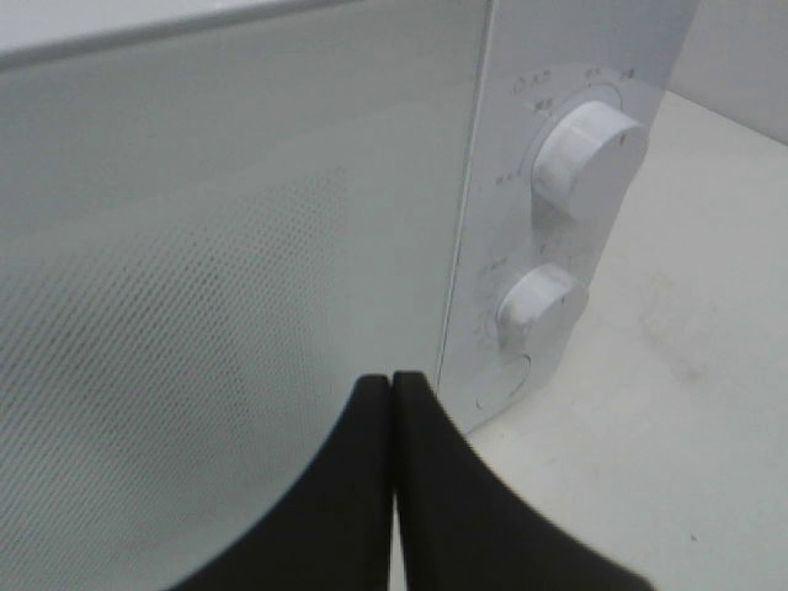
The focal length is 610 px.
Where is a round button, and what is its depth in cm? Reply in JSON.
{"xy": [589, 159], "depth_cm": 17.8}
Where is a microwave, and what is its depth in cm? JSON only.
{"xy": [272, 202], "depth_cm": 13.2}
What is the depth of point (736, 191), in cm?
49.2
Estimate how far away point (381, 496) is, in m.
0.08
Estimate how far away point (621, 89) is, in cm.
19.4
